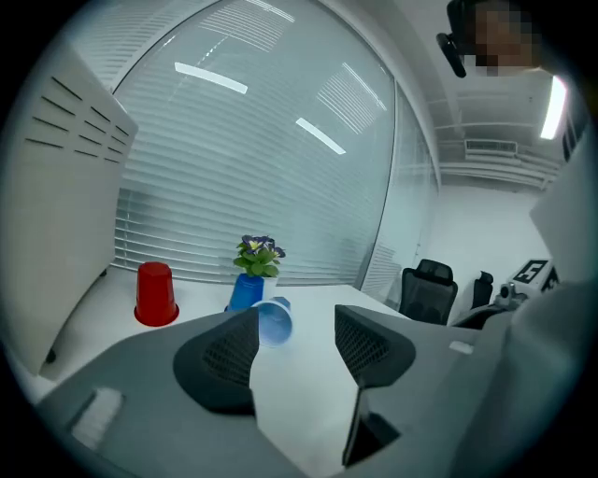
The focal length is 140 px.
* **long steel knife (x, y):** Long steel knife not visible.
* **3D distance between the spot at [397, 133] and the spot at [334, 234]:** 0.796 meters.
* **farther target (the spot at [414, 233], the spot at [427, 216]):** The spot at [427, 216].
* **closer to camera (the tipped blue cup vs the spot at [236, 135]):** The tipped blue cup.
